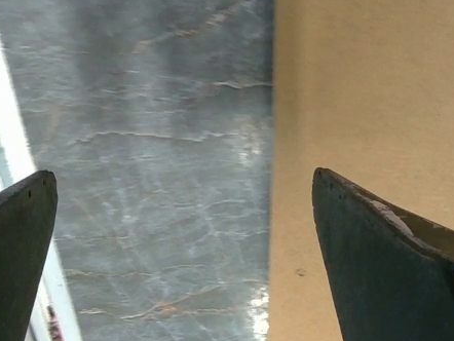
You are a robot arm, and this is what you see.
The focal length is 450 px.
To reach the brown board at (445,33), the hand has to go right.
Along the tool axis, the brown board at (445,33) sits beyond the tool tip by 3.5 cm.
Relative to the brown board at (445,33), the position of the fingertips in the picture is lower.
